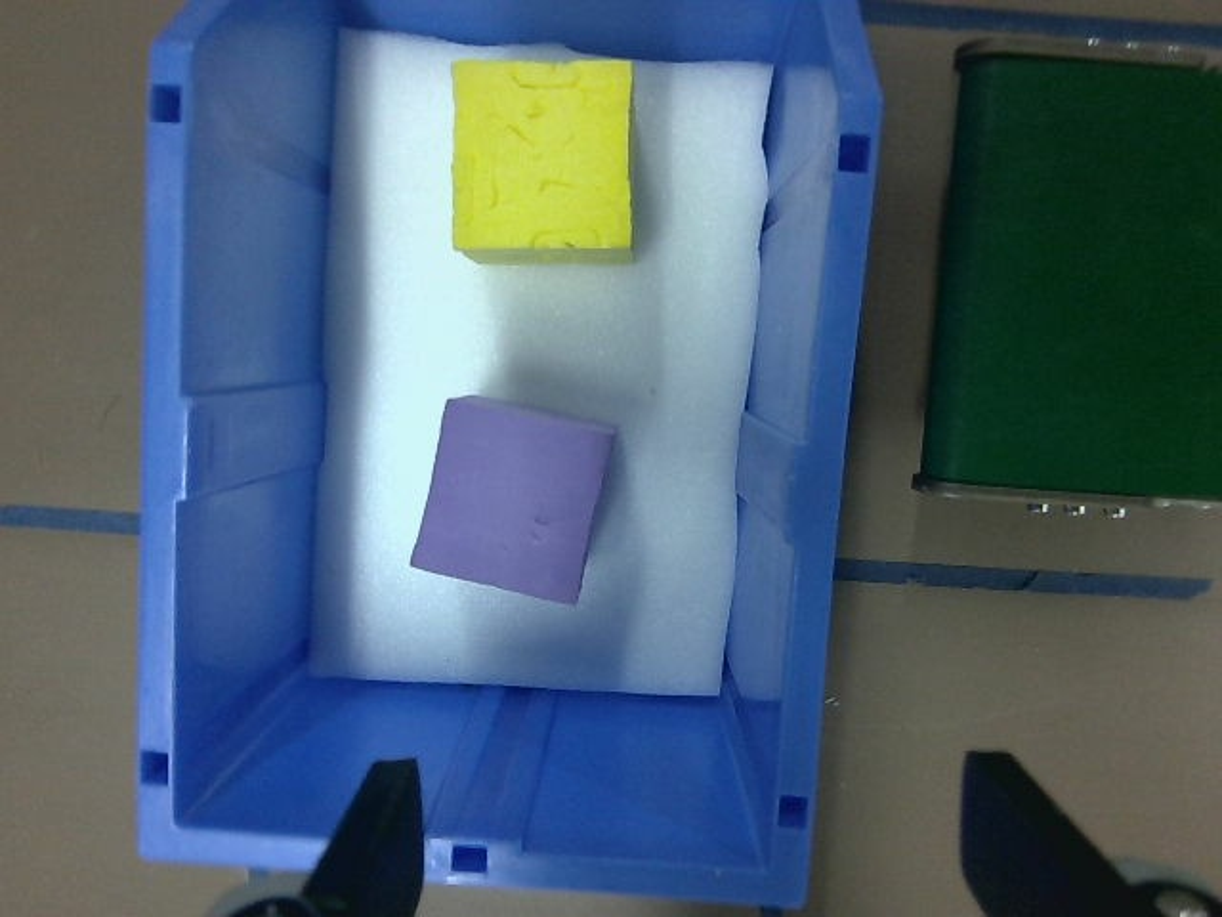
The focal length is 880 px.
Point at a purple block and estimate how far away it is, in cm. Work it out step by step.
Pixel: (512, 497)
Endpoints: (493, 586), (533, 409)
Size in pixels = sqrt((533 - 493)**2 + (586 - 409)**2) = 181 px
True size ~ 6.2 cm
Depth = focal length * true size / size in pixels = 880 * 6.2 / 181 = 30.1 cm
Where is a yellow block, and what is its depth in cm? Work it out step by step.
Pixel: (545, 157)
Endpoints: (542, 62), (542, 251)
Size in pixels = 251 - 62 = 189 px
True size ~ 6.0 cm
Depth = focal length * true size / size in pixels = 880 * 6.0 / 189 = 27.9 cm
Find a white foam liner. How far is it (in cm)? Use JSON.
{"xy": [688, 365], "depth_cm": 35.2}
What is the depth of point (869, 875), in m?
0.410
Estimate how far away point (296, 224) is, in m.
0.322
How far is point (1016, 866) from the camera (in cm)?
12.1
